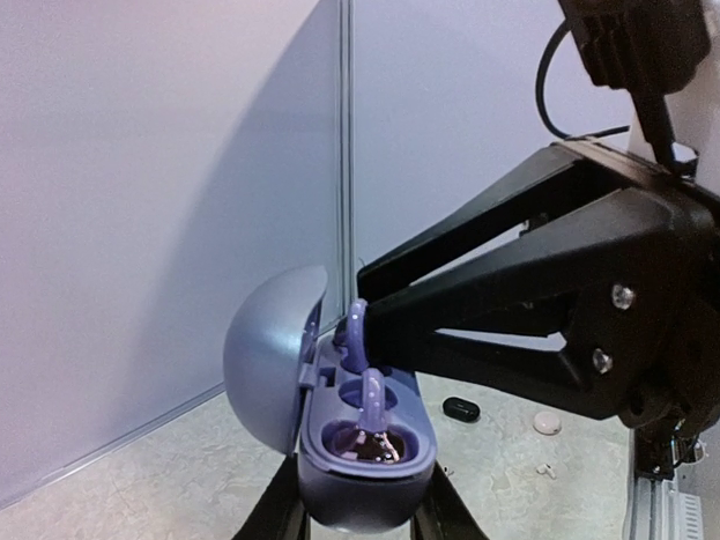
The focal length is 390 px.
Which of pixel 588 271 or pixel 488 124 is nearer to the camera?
pixel 588 271

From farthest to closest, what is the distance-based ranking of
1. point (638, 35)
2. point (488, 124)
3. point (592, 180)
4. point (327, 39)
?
point (327, 39) → point (488, 124) → point (592, 180) → point (638, 35)

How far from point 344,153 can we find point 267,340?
2.998 ft

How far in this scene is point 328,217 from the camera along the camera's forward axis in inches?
37.74

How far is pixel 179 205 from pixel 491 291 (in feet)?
2.048

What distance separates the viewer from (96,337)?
1.658 ft

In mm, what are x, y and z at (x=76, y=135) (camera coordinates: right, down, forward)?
(-397, -187, 431)

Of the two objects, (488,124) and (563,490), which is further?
(488,124)

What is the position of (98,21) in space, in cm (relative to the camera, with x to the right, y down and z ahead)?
(-37.7, -35.8, 40.2)

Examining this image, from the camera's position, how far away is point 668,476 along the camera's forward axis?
1.346 ft

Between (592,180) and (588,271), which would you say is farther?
(592,180)

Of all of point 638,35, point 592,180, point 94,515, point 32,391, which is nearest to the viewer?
point 638,35

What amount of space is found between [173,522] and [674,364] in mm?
547

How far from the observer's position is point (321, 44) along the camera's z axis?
81.2 cm

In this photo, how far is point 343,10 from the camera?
2.732 ft

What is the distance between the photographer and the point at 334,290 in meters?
1.024

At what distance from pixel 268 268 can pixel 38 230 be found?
0.472 m

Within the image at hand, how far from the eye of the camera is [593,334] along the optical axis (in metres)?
0.092

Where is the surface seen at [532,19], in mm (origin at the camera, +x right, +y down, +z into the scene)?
(347, -502, 628)

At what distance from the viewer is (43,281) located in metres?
0.424

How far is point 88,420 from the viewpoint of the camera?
499mm

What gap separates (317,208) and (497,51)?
1.767 feet

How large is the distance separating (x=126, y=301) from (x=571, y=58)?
2.975 ft
